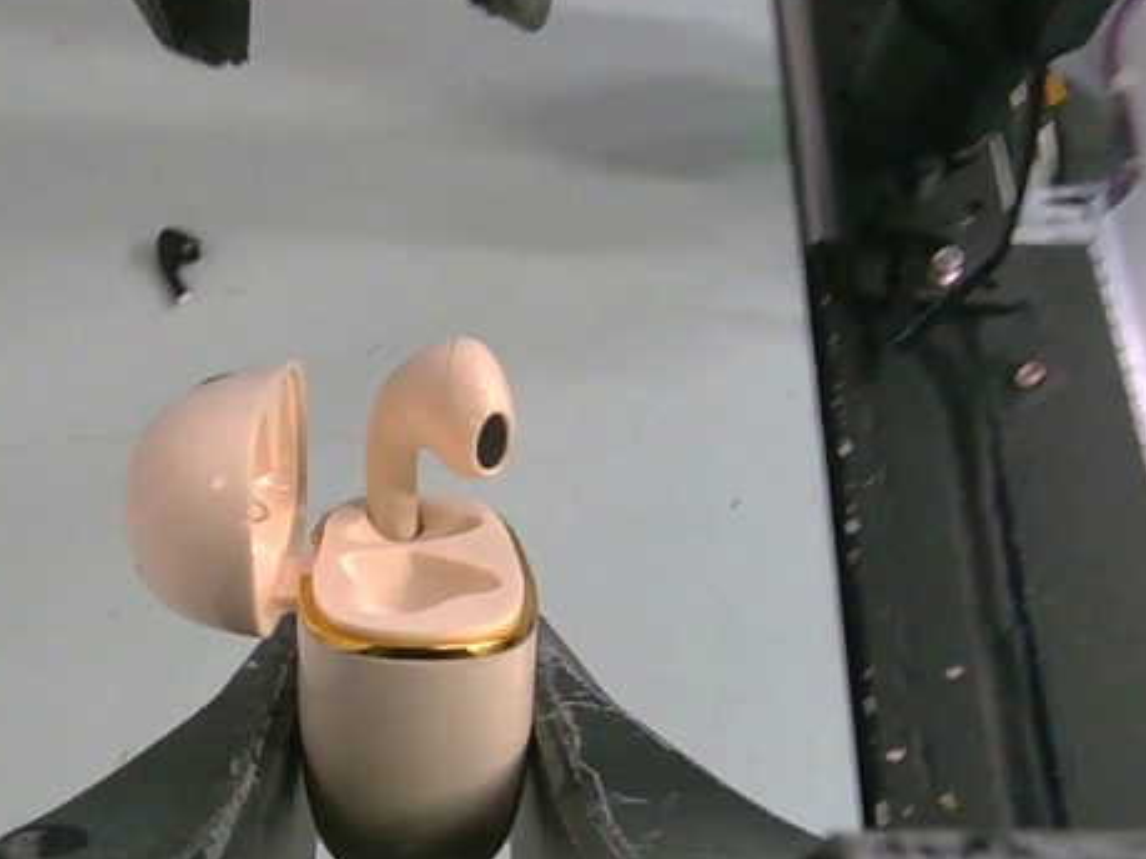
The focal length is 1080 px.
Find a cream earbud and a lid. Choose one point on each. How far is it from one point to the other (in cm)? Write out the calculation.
Cream earbud: at (445, 403), depth: about 12.2 cm
Lid: at (218, 480), depth: about 9.2 cm
Offset across the image: about 2.2 cm
Depth offset = 12.2 - 9.2 = 3.0 cm
Total distance = sqrt(offset across the image^2 + depth offset^2) = sqrt(2.2^2 + 3.0^2) = 3.7 cm
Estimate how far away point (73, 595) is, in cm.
37.4
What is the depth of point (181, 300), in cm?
42.6
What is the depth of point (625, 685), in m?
0.367
